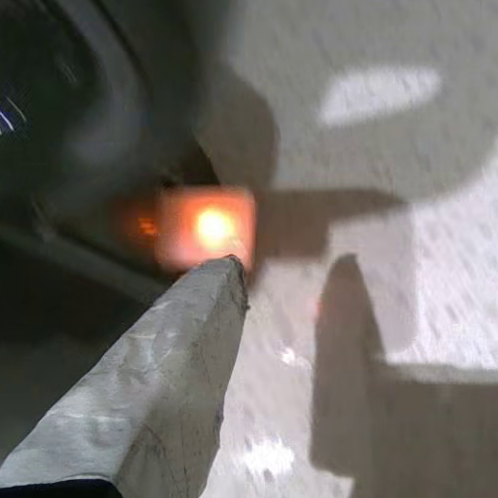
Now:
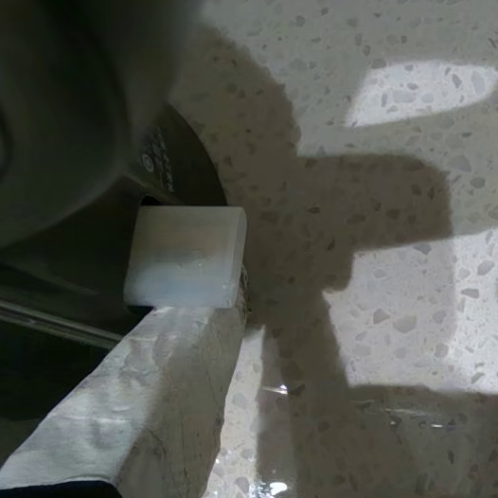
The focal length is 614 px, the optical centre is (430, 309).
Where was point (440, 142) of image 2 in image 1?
[397, 137]
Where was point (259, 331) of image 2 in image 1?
[259, 300]
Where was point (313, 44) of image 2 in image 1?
[287, 60]
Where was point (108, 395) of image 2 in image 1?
on the gripper
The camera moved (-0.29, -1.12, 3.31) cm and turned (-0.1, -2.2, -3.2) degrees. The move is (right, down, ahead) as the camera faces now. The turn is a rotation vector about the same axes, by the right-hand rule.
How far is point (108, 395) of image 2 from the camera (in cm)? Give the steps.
Match in image 1: it moves with the camera, so can't triangulate
Depth by eye ≈ 8.6 cm
